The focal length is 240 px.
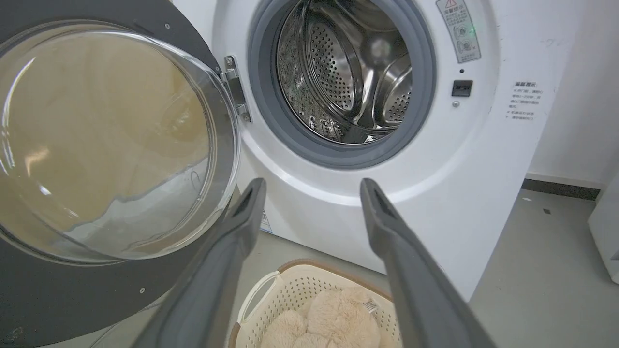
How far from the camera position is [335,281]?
488mm

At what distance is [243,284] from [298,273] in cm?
21.9

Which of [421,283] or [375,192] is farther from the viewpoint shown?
[375,192]

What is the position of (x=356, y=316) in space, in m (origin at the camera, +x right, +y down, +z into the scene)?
(0.088, 0.265, 0.433)

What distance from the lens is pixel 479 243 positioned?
413mm

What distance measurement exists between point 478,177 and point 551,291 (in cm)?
44.5

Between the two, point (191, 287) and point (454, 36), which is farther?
point (454, 36)

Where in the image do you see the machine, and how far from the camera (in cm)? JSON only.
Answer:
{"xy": [483, 169], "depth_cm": 34.1}

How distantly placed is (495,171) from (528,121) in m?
0.08

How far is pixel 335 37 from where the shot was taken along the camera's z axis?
0.71m

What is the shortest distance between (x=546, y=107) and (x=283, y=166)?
1.514 feet

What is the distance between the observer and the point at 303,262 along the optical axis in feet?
1.66

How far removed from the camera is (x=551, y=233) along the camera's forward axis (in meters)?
0.65

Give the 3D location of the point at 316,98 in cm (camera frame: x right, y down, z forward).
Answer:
(2.8, -25.3, 81.7)

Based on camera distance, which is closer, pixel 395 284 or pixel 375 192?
pixel 395 284

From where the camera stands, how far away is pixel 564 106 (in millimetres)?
622

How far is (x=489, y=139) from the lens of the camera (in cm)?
31.7

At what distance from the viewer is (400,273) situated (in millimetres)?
72
